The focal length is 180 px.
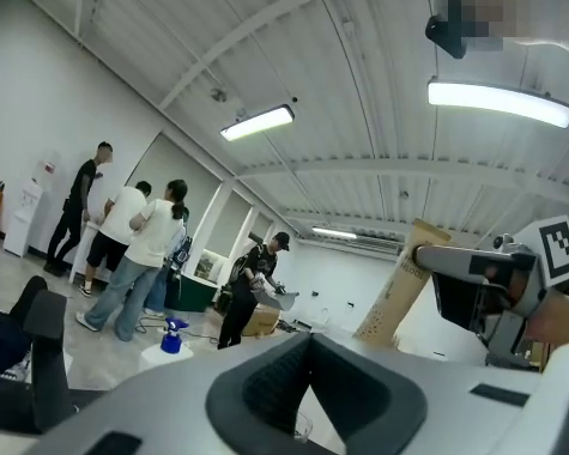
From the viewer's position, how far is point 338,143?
2204 mm

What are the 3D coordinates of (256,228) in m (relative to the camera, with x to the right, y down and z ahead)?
(-0.699, 0.010, 4.593)

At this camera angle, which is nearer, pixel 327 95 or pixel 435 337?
pixel 327 95

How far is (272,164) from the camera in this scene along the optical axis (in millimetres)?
3273

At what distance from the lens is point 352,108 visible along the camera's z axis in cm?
166.6

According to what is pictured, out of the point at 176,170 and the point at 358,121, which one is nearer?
the point at 358,121

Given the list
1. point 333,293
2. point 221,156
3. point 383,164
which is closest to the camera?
point 383,164

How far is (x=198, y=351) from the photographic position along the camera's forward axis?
164.7 cm

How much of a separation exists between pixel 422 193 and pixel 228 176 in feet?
11.892

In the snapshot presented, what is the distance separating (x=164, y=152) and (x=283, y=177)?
7.138 ft

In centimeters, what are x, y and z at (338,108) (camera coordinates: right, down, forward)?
(54.7, -130.8, 174.2)

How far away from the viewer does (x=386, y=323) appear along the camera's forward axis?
0.160m

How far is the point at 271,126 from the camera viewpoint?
1.917 metres

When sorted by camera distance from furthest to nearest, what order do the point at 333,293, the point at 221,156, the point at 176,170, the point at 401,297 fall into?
the point at 333,293, the point at 221,156, the point at 176,170, the point at 401,297

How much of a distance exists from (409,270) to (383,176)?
2669 millimetres

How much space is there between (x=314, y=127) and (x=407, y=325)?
4.500 meters

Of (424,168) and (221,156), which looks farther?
(221,156)

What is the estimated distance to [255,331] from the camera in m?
2.705

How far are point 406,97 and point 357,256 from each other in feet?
12.381

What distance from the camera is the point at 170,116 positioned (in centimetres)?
251.0

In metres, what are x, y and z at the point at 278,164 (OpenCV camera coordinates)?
(-0.117, -1.117, 3.169)

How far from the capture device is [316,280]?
4.692 metres

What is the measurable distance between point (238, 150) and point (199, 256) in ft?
7.070
